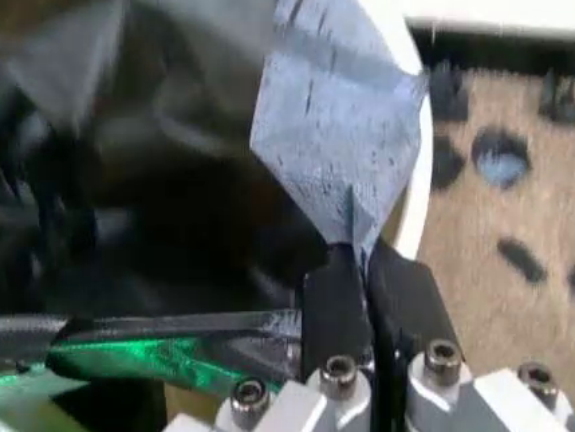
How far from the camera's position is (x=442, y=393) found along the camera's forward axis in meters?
0.085

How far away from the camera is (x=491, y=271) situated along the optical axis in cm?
46.5

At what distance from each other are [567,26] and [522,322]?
283 mm

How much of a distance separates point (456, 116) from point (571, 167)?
5.61 inches

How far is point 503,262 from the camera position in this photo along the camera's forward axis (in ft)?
1.533

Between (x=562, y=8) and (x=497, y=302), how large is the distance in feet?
0.903

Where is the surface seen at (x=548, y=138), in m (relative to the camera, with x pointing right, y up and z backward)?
(0.323, 0.072, -0.525)

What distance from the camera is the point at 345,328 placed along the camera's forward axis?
0.333 feet

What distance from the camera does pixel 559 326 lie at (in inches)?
16.97

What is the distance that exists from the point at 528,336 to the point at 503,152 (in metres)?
0.171

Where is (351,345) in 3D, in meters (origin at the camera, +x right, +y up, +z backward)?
(0.014, -0.022, -0.097)

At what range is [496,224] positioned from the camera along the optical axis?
0.486 meters

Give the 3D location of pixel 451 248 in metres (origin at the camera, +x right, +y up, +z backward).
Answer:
(0.184, -0.028, -0.482)

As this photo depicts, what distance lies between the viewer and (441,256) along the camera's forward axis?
0.479 metres

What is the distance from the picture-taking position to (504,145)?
1.699 feet

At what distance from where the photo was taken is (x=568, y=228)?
475 millimetres
